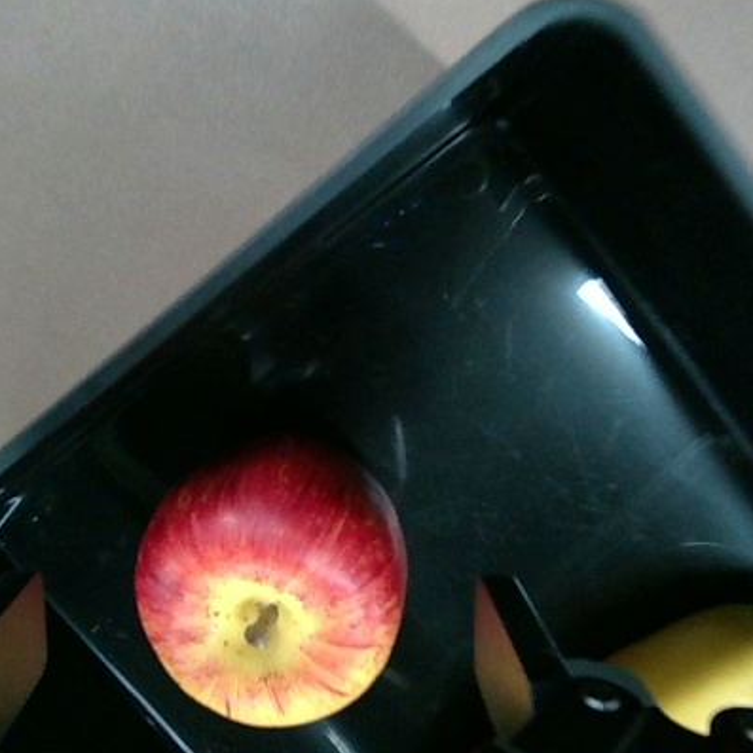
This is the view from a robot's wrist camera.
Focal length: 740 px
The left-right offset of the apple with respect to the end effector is 0.2 centimeters to the right.
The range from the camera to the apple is 17.6 centimeters.
